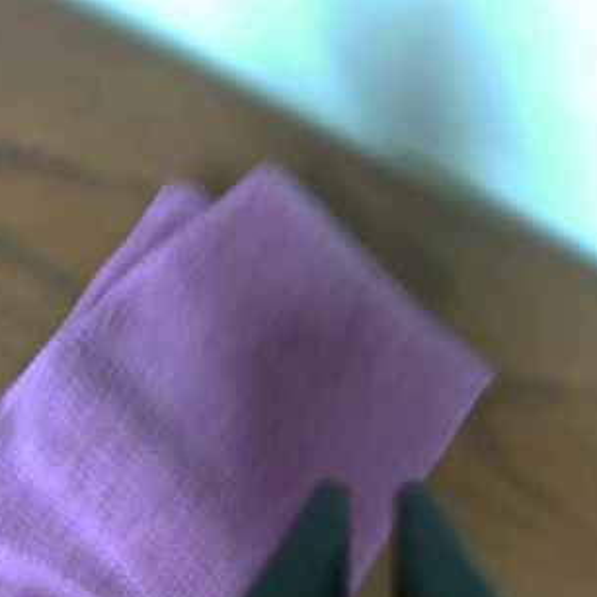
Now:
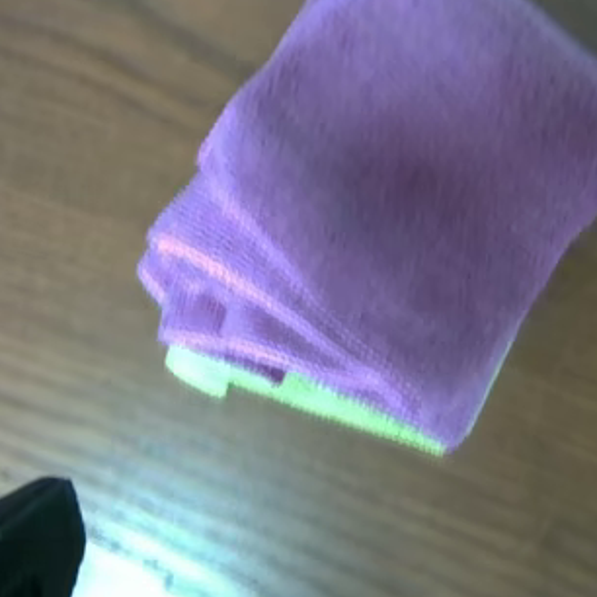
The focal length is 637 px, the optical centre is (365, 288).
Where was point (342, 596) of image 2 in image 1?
out of view
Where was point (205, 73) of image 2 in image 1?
[12, 278]
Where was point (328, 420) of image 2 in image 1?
out of view
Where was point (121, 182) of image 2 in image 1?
out of view
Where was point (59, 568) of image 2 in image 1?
on the gripper
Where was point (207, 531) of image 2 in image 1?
out of view
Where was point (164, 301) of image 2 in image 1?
out of view
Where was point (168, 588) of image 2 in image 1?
out of view
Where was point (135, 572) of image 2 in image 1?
out of view
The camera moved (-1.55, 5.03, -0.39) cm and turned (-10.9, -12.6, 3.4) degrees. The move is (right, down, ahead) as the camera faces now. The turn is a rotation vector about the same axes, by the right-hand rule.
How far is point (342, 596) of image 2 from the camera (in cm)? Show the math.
In image 1: out of view, so can't triangulate
Depth ≈ 27.9 cm
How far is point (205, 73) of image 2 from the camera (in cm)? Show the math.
In image 1: (12, 278)
Lens distortion: small
Without the rotation = (12, 278) rotated by (10.9, 12.6, -3.4) degrees = (170, 177)
Shift in y = 177 - 73 = 104 px
Pixels from centre = 177 - 288 = -111 px
Depth = (focal length * move down - pixels from centre * move ahead) / shift = (637 * 5.03 - (-111) * (-0.39)) / 104 = (3204.11 - 43.29) / 104 = 3160.82 / 104 = 30.4 cm
